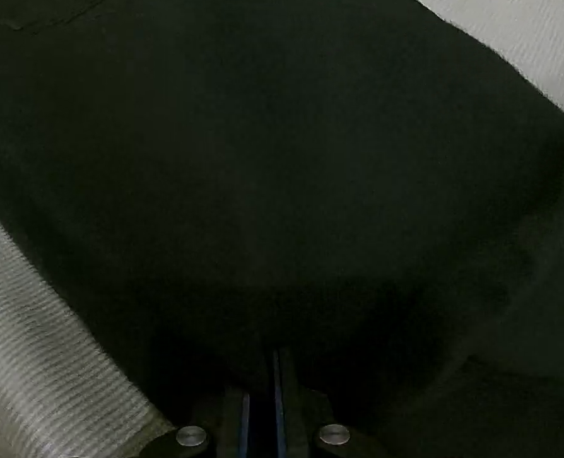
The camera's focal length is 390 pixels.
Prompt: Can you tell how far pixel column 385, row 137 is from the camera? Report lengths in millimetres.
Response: 120 mm

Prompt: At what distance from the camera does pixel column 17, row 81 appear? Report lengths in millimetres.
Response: 139 mm

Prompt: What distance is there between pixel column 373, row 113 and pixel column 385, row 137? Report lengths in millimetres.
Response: 10 mm

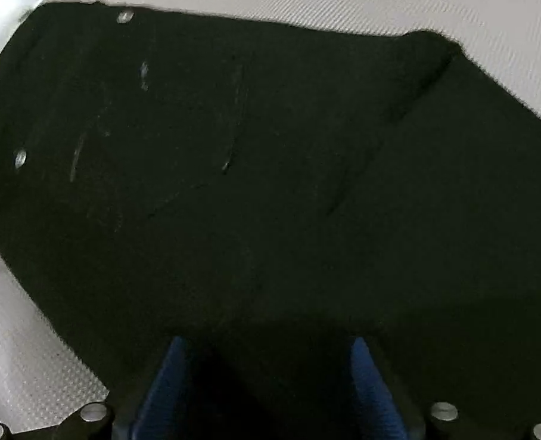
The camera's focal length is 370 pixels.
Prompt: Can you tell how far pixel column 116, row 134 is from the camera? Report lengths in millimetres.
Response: 190 mm

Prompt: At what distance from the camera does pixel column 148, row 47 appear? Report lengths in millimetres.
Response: 195 mm

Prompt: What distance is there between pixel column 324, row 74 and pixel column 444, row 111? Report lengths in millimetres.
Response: 64 mm

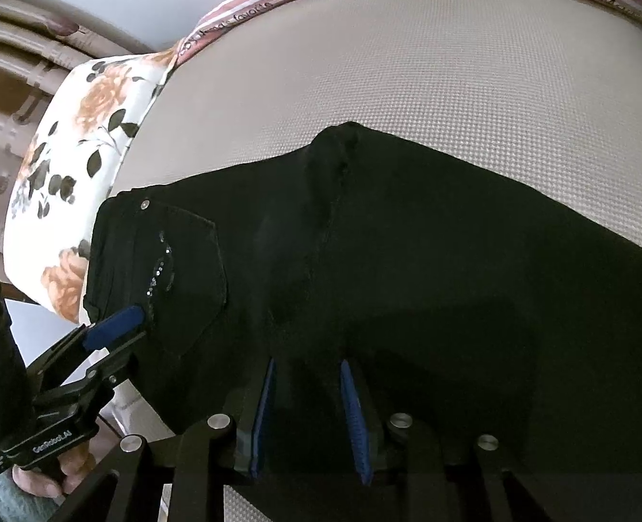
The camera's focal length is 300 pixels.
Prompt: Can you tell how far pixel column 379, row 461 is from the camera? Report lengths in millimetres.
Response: 65 mm

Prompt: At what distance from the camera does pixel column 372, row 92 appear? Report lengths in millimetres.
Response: 185 mm

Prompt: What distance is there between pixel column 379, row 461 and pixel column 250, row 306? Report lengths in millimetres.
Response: 135 mm

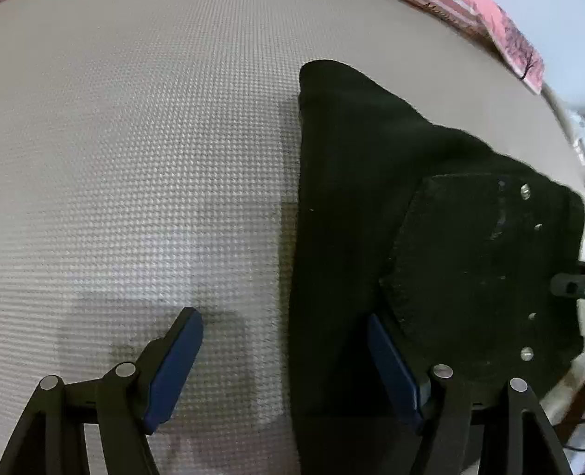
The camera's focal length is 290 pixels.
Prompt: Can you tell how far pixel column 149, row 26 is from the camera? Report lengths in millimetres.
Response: 154 mm

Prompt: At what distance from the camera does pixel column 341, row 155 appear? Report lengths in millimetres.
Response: 139 mm

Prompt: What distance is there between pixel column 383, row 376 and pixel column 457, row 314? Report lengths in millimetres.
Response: 61 mm

